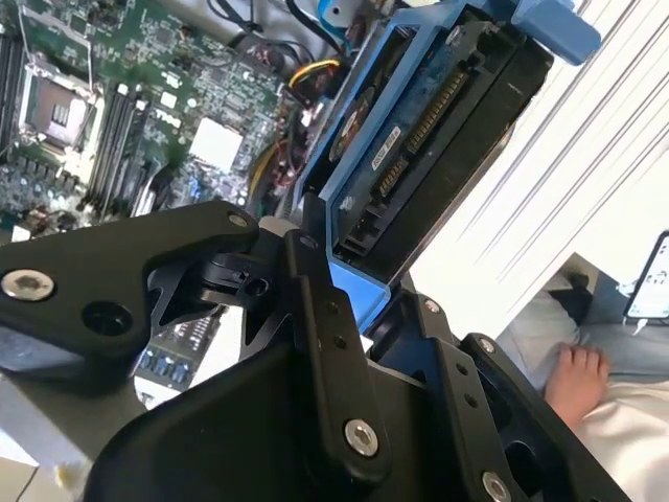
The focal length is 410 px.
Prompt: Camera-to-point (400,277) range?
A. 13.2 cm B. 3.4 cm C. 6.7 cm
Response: A

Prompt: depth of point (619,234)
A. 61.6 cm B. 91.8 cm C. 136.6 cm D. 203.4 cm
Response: A

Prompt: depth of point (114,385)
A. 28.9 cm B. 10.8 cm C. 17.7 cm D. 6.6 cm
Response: D

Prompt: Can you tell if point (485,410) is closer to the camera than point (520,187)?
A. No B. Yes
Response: B

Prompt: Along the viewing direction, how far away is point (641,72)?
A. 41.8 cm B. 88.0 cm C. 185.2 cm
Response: A

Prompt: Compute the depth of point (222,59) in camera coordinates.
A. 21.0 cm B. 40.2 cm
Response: B

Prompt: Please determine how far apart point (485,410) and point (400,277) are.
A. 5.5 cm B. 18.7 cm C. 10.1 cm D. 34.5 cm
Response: A

